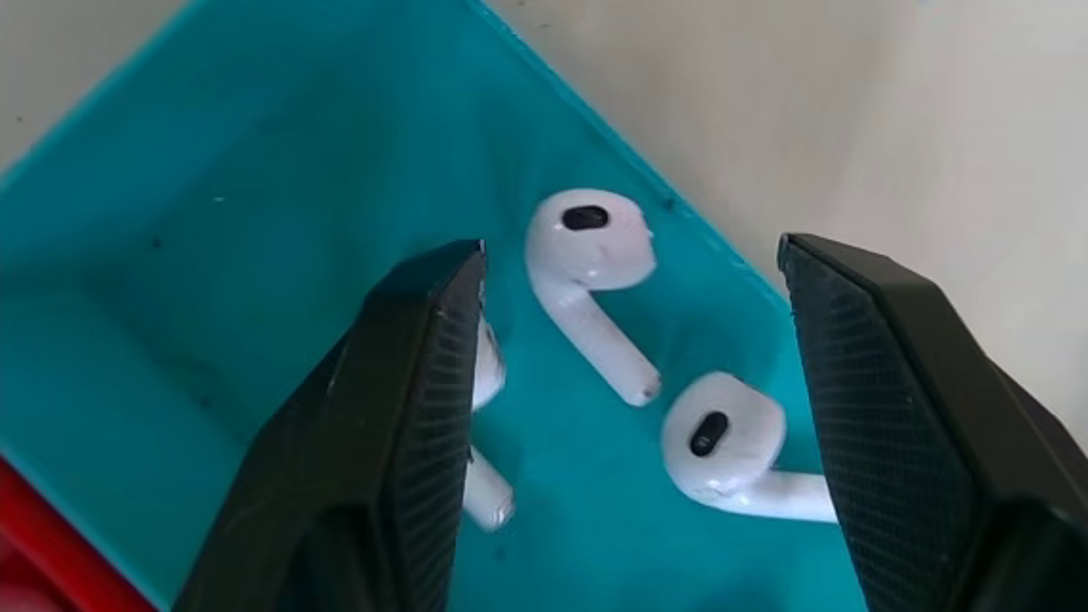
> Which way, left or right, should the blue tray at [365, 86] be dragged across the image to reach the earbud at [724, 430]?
Right.
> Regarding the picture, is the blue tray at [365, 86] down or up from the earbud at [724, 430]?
Up.
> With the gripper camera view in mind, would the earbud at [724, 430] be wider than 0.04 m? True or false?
False.
